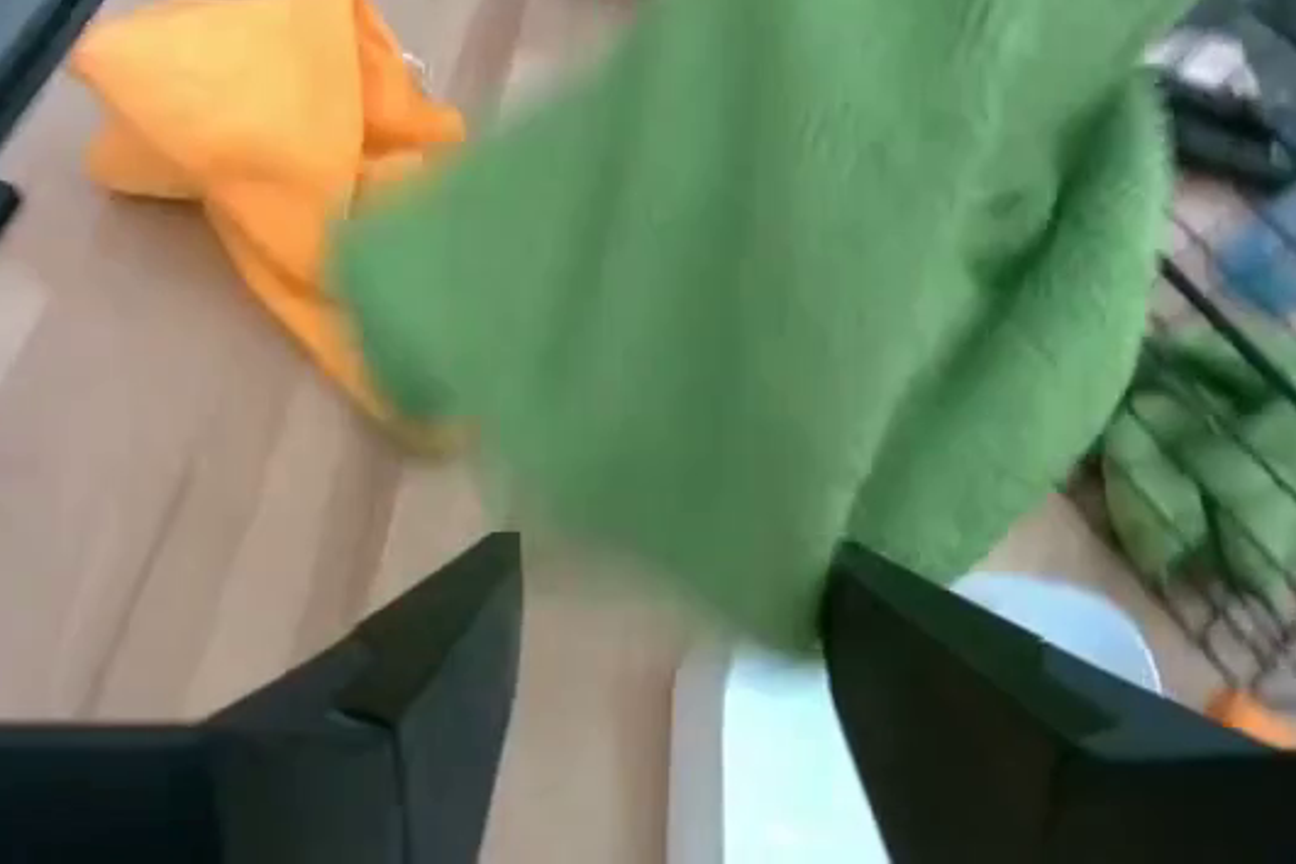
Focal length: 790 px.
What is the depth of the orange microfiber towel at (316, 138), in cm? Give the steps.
Real span ≈ 10.5 cm
Edge pixels: (226, 244), (396, 46)
Span in the image = √((396 - 226)² + (244 - 46)²) = 261 px
Depth = focal length × real span / span in the image = 790 × 10.5 / 261 = 31.8 cm
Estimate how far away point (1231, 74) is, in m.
0.562
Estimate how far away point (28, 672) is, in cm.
23.3
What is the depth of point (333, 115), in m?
0.296
